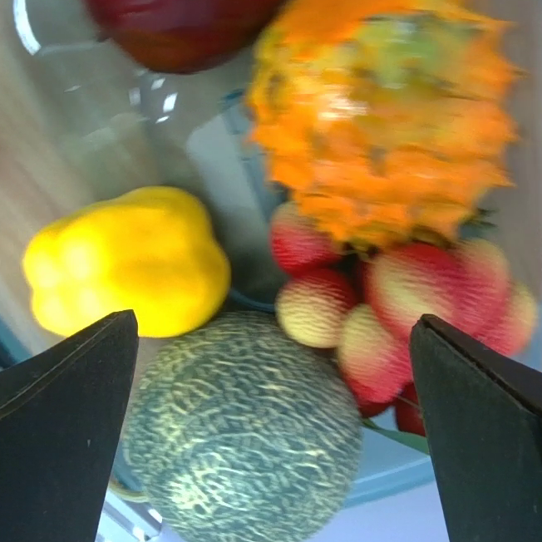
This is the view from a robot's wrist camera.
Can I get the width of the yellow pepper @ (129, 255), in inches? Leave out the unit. 2.4
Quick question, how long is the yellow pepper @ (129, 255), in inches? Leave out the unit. 3.5
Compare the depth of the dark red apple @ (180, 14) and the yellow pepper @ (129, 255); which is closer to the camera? dark red apple
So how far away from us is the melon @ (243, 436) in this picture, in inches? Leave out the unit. 8.7
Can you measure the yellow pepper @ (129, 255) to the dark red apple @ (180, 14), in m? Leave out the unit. 0.095
